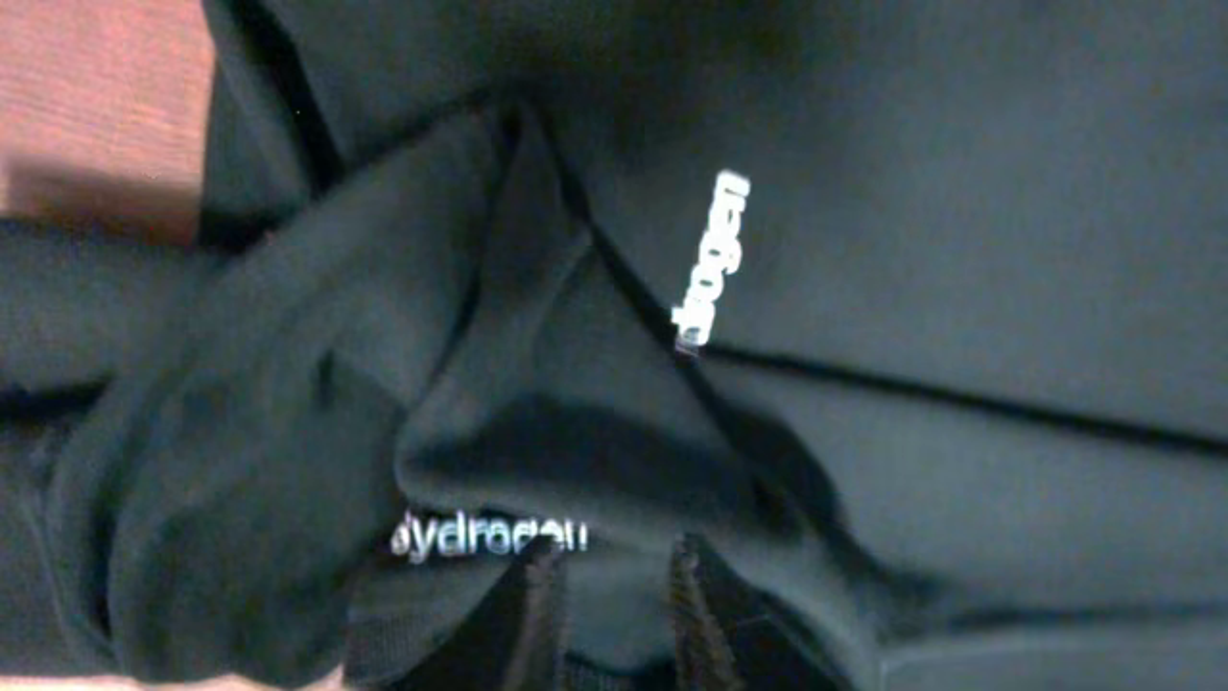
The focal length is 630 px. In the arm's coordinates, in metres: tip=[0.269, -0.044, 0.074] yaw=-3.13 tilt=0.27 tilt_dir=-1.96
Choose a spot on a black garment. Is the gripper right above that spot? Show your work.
Black garment: pixel (931, 442)
Spot straight below the gripper: (586, 423)
Offset right in the image ≈ 0.106 m
Offset up in the image ≈ -0.014 m
Image right, in the arm's axes = (cos(yaw), sin(yaw)) = (cos(-3.13), sin(-3.13)) = (-1.000, -0.012)
Image up, in the arm's axes = (-sin(yaw), cos(yaw)) = (0.012, -1.000)
Move = offset right * image right + offset up * image up = 0.106 * (-1.000, -0.012) + (-0.014) * (0.012, -1.000) = (-0.106, 0.013) m
New position = tip + move = (0.269, -0.044) + (-0.106, 0.013) = (0.163, -0.031) m
Length of the move = sqrt((-0.106)^2 + 0.013^2) = 0.107 m
Lined up (within 0.02 m)? 0.107 >= 0.02, so no
